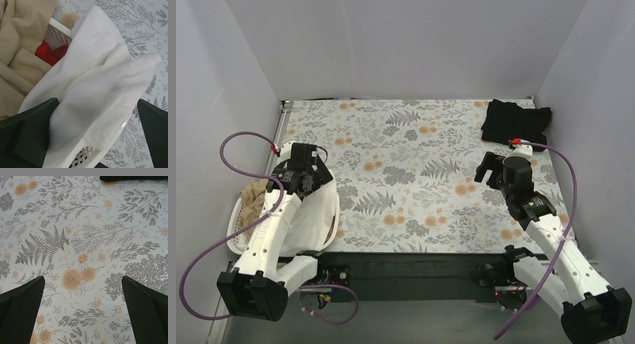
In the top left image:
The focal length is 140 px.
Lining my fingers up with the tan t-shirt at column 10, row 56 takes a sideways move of 0.11 metres left.
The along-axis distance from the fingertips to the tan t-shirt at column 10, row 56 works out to 0.06 metres.
